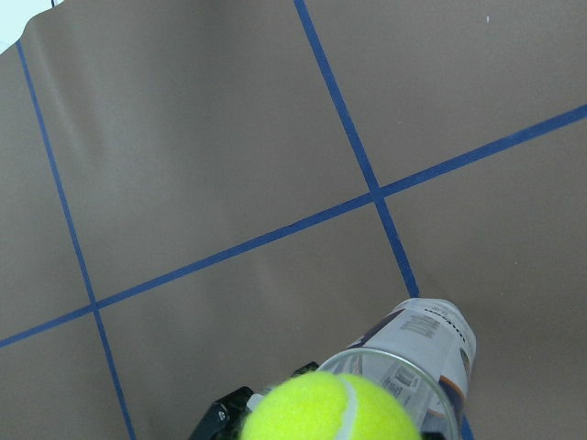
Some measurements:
The point at (583, 316) is how far from the camera? 34.1cm
I need to know: is the point at (296, 318) nearer the camera than the point at (457, 54) is? Reply YES or NO. NO
In three-dimensional space, how far apart are the point at (570, 401) and the point at (269, 147)? 35.5cm
Work out how far the point at (203, 52) is from the camera's viewpoint. 47.8cm
nearer the camera? the point at (269, 147) or the point at (570, 401) the point at (570, 401)
Could you estimate how far the point at (584, 49) is from the camera? 33.6cm
Measure how far the point at (457, 54) and the point at (584, 49) are from each other. 9.6cm
